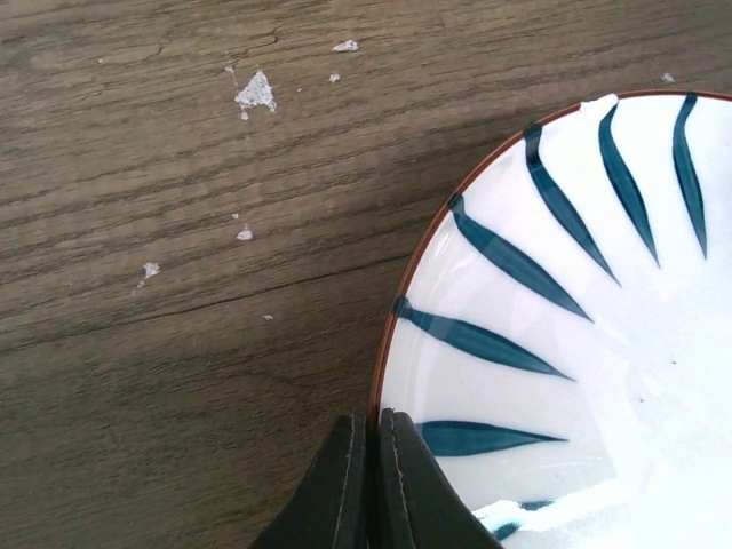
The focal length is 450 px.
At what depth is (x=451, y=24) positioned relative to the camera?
0.627 ft

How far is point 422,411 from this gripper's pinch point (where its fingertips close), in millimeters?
15

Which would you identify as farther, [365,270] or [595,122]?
[365,270]

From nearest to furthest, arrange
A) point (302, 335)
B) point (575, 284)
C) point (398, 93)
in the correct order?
point (575, 284), point (302, 335), point (398, 93)

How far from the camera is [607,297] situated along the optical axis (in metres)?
0.127

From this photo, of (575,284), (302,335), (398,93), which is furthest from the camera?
(398,93)

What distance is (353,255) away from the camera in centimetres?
15.8

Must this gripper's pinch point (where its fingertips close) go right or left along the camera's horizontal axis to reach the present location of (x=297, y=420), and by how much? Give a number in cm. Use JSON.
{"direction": "left", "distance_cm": 2.4}

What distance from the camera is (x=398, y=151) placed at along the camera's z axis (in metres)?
0.171

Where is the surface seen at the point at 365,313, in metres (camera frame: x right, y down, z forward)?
(-0.002, 0.012, 0.153)

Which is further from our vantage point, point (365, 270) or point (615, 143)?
point (365, 270)

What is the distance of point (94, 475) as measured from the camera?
131 mm

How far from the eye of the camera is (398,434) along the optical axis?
0.080 m

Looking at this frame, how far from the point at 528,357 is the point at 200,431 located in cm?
10.0

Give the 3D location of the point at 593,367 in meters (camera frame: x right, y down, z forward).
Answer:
(0.061, 0.024, 0.122)

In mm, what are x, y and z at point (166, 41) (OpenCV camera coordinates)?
(-80, -93, 174)

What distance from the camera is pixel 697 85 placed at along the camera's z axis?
0.196 metres

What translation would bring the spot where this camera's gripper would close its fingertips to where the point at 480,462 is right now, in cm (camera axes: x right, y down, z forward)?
(2.6, 0.9, 1.1)

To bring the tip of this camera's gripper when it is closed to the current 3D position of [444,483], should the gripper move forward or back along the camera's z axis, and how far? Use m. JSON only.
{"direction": "back", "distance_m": 0.031}

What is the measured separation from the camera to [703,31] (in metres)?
0.205

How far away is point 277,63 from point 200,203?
0.066m

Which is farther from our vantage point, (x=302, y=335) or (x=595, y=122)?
(x=302, y=335)

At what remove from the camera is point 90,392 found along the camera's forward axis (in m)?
0.137

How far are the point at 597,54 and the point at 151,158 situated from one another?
190mm

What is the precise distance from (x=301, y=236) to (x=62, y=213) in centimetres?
8.2

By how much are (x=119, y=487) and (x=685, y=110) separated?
20.2cm

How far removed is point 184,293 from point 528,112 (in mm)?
150
